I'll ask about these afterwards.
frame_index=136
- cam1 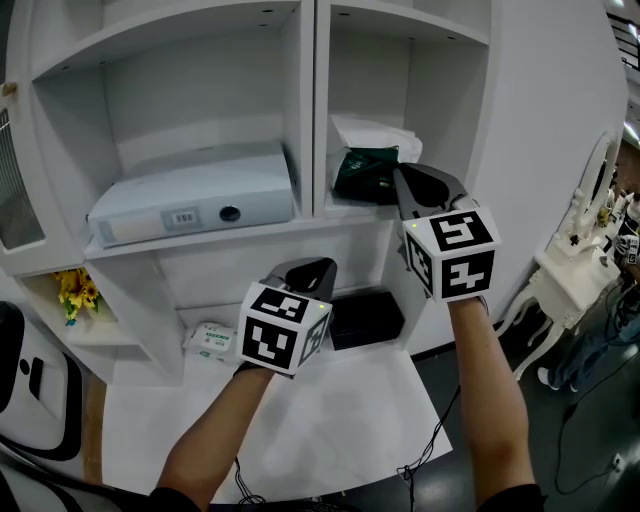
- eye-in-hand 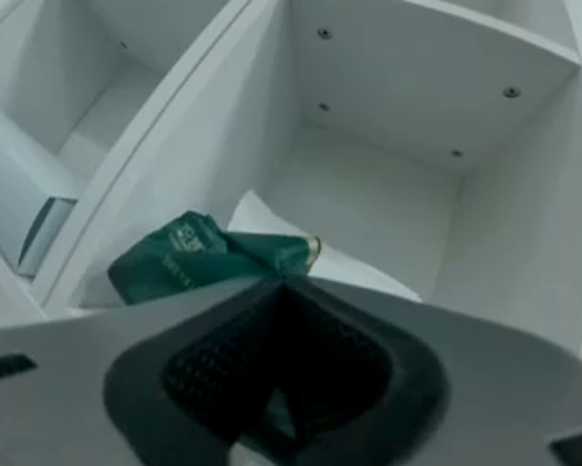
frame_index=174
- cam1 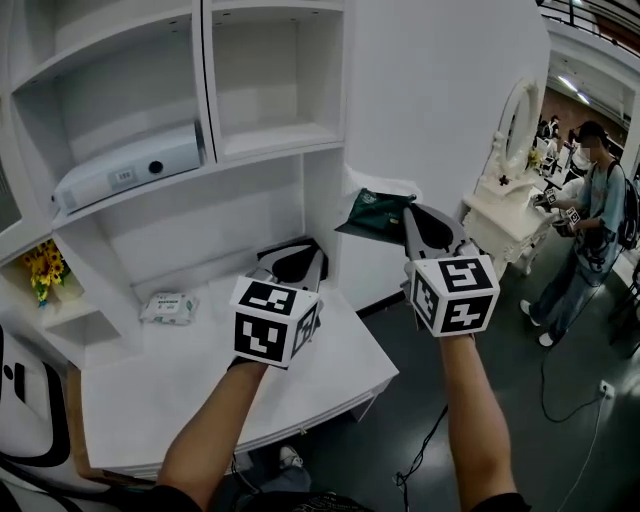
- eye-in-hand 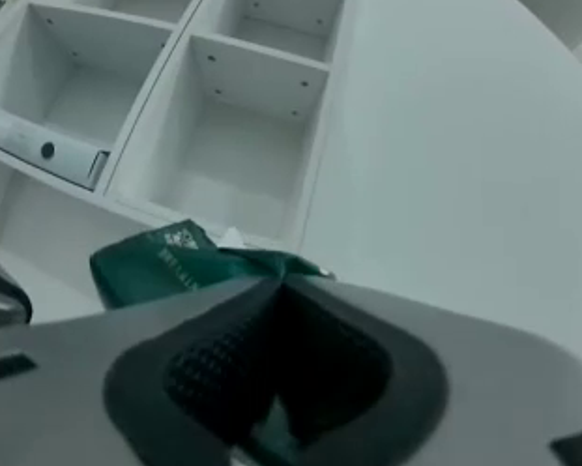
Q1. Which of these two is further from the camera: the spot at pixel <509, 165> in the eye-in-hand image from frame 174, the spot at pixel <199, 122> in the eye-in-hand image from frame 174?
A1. The spot at pixel <509, 165> in the eye-in-hand image from frame 174, I'd say.

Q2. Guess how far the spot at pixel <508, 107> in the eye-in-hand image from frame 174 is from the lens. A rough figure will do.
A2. 753 mm from the camera.

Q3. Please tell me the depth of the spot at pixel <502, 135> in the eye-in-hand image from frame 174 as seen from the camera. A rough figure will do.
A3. About 740 mm.

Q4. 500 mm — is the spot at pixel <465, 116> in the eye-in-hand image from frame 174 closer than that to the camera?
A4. No

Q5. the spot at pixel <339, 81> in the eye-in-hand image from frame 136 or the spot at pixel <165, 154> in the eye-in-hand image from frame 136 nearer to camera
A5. The spot at pixel <165, 154> in the eye-in-hand image from frame 136, by the look of it.

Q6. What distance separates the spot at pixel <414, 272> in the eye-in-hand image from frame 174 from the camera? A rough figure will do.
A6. That's 678 mm.

